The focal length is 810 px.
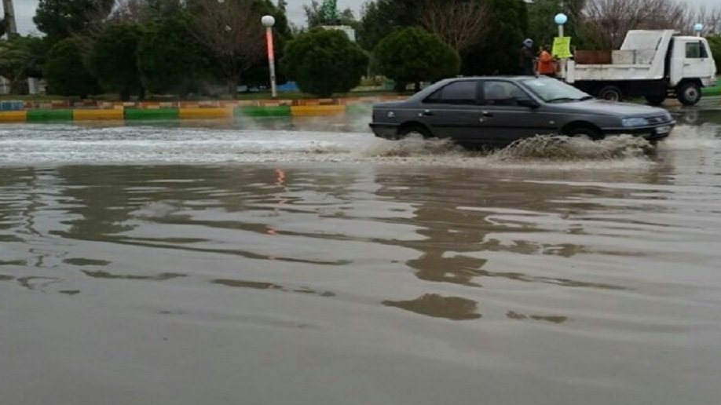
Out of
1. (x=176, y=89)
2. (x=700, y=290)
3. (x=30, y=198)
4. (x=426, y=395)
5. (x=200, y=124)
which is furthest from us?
(x=176, y=89)

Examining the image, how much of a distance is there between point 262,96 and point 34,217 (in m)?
22.9

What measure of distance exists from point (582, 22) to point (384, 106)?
83.2 feet

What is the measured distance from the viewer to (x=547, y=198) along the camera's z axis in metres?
7.81

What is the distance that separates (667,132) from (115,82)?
22.9 meters

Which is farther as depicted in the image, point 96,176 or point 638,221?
point 96,176

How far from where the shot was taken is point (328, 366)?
370 centimetres

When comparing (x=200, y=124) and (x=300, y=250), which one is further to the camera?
(x=200, y=124)

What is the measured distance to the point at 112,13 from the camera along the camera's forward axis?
39118 millimetres

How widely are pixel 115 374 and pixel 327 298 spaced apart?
138 centimetres

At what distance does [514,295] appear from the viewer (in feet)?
15.2

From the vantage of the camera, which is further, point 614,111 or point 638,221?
point 614,111

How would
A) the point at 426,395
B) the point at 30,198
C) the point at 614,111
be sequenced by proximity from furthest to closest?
the point at 614,111
the point at 30,198
the point at 426,395

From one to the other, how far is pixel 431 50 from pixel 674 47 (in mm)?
7720

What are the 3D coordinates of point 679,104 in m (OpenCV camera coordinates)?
(9.33, -2.86, 23.59)

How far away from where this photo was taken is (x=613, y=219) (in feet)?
22.0

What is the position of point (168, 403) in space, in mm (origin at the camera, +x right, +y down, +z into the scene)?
(-792, 830, 3378)

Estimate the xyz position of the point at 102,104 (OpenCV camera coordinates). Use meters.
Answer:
(-9.01, -3.42, 28.45)

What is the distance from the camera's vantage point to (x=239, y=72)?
100 feet

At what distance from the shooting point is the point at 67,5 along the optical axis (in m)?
38.2

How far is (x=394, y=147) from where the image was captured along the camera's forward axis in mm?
11966

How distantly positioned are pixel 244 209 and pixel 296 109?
52.1 feet

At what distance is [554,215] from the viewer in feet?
22.9
